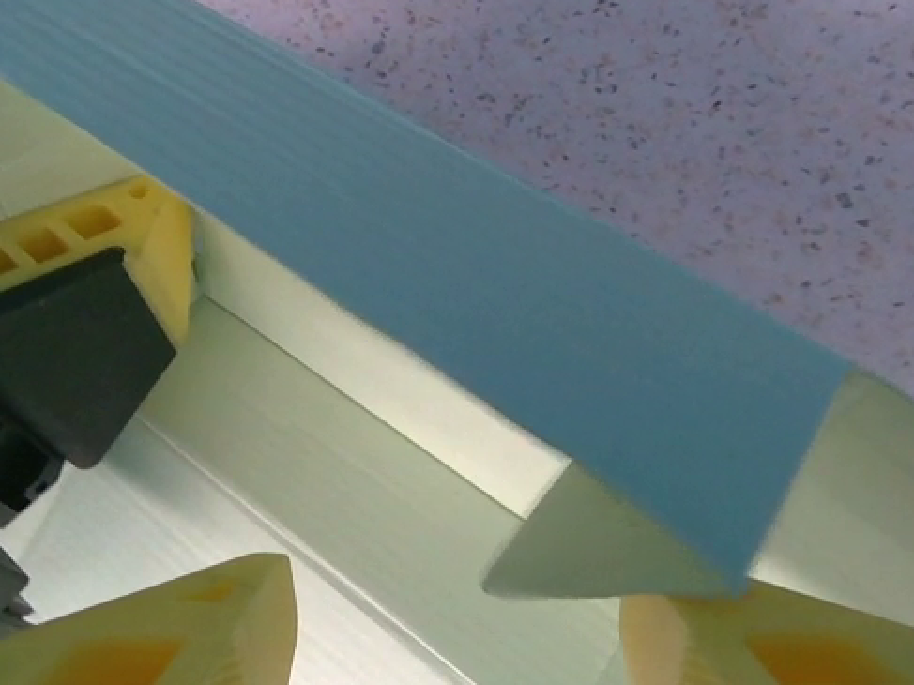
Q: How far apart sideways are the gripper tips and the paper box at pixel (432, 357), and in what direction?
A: left by 0.3cm
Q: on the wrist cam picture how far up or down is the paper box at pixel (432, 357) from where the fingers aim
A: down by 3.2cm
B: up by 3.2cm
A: B
